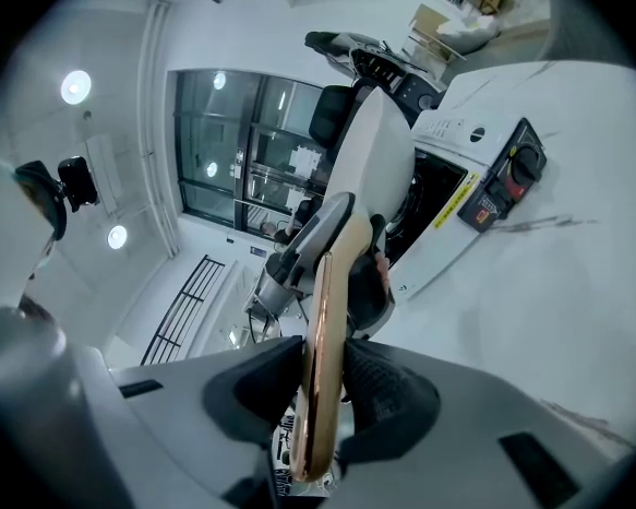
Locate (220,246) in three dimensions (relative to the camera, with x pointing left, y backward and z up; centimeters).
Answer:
(268.3, -421.7, 23.3)

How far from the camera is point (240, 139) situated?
101.29 inches

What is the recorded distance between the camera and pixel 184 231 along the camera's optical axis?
13.033 feet

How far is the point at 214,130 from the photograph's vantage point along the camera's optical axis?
2540mm

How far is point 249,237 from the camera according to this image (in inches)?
159.64

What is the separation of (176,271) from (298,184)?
4209mm

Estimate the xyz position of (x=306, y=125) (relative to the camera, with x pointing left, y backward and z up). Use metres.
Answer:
(0.222, -2.397, 2.197)

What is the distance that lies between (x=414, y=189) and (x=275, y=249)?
13.141 ft

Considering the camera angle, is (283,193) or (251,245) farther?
(251,245)

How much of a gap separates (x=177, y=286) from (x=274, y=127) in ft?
14.721

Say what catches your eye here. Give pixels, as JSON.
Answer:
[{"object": "handle", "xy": [327, 336]}]

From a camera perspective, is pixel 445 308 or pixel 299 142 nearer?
pixel 445 308

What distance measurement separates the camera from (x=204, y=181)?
3.367 meters

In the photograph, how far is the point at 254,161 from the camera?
9.549ft

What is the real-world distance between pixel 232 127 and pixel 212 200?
6.333 feet

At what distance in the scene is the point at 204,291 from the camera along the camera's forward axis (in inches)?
152.93

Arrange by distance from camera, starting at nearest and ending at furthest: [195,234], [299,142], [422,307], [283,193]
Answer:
[422,307], [299,142], [283,193], [195,234]

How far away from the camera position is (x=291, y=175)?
10.018 feet
